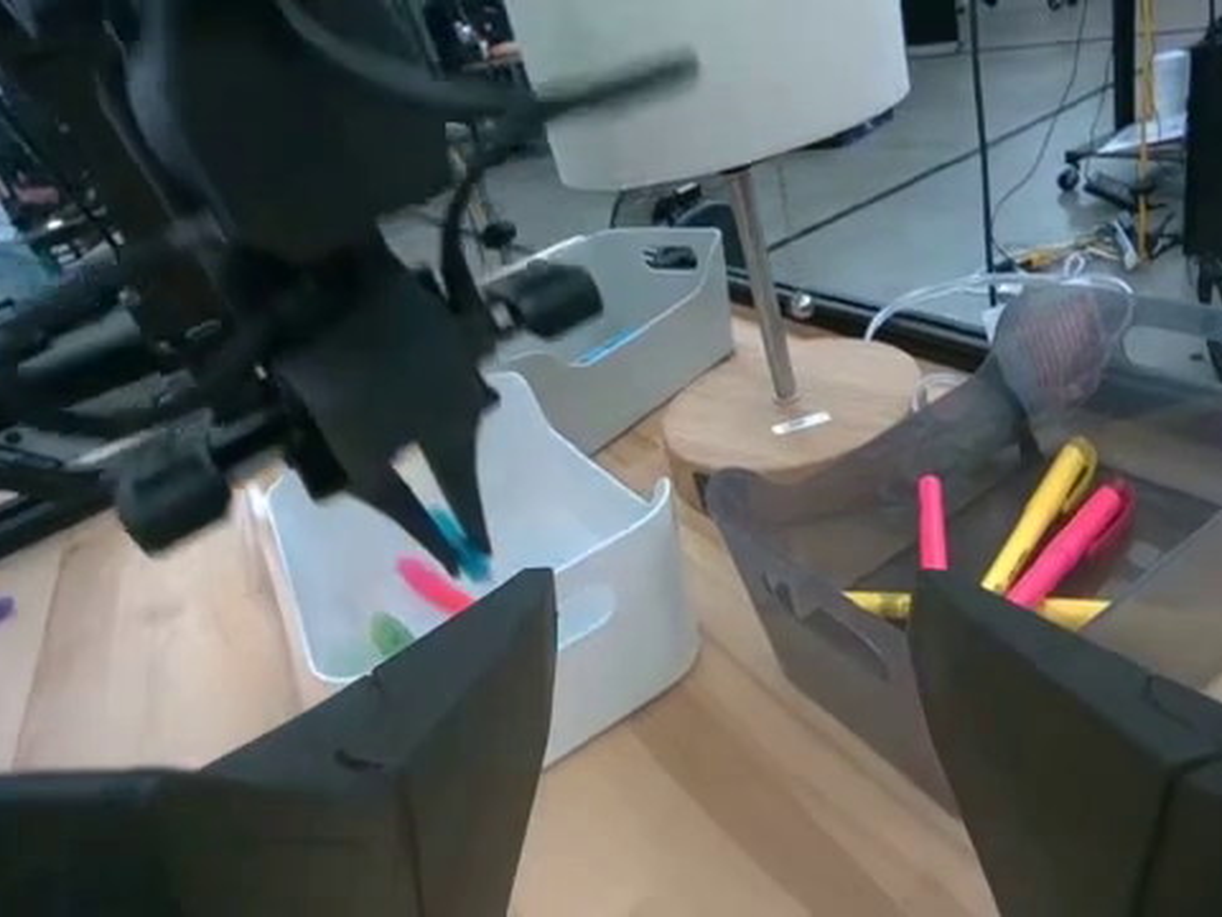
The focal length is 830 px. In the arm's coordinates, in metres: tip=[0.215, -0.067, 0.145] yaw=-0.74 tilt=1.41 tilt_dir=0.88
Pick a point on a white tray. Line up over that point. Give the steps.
White tray: at (617, 584)
Spot straight below the gripper: below the picture
Error right in the picture ≈ -0.056 m
Error up in the picture ≈ 0.143 m
Picture right, in the arm's axes = (cos(yaw), sin(yaw)) = (cos(-0.74), sin(-0.74)) = (0.738, -0.674)
Picture up, in the arm's axes = (-sin(yaw), cos(yaw)) = (0.674, 0.738)
Move = error right × picture right + error up × picture up = -0.056 × (0.738, -0.674) + 0.143 × (0.674, 0.738) = (0.055, 0.143) m
Target = tip + move = (0.215, -0.067) + (0.055, 0.143) = (0.270, 0.076) m
Length of the move = √(0.055² + 0.143²) = 0.153 m
Lined up before moving (within 0.02 m)? 0.153 ≥ 0.02, so no
